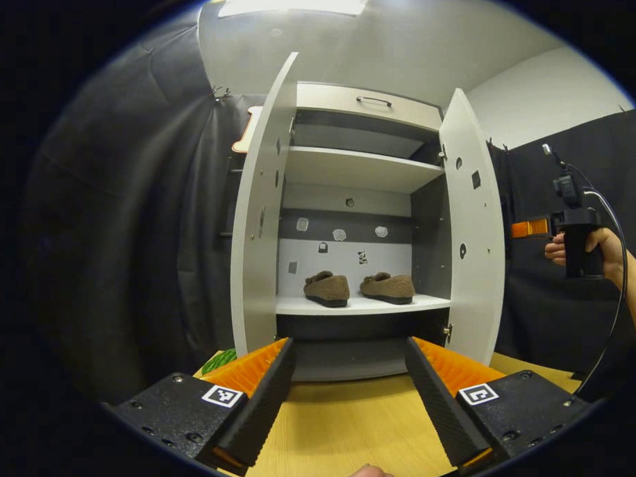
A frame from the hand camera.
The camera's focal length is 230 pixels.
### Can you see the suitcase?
no

### Let me know the depth of the surface at (423, 195). Use cm.
68

### How far away does the cabinet shelf at (360, 305) sit from the point where this was shot (cm)?
52

